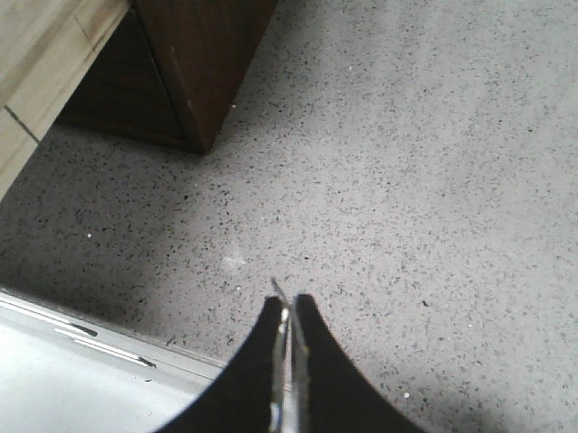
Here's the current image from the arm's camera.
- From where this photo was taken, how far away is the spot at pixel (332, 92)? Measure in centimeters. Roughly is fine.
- 33 centimeters
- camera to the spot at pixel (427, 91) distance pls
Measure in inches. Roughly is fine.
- 13 inches
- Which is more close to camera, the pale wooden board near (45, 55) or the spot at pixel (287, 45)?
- The pale wooden board near (45, 55)
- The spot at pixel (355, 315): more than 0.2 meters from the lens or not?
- Yes
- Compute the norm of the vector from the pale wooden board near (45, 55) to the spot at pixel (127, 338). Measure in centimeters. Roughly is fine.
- 15 centimeters
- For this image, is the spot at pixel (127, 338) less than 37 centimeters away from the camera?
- Yes
